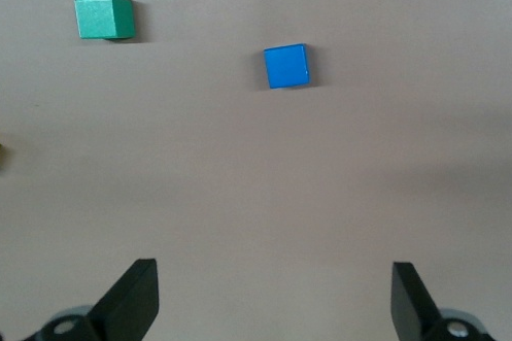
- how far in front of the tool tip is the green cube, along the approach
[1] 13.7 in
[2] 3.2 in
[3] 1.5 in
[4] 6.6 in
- 1
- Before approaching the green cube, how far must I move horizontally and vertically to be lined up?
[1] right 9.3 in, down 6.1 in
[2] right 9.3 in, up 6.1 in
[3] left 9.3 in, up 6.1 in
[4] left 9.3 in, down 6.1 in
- 3
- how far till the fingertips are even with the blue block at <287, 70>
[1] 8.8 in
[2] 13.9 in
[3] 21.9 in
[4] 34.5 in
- 2
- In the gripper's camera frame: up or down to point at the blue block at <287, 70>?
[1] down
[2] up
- 2
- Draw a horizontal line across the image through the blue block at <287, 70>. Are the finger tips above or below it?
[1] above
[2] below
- 2
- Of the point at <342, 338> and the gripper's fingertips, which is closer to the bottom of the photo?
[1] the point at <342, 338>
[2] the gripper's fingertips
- 1
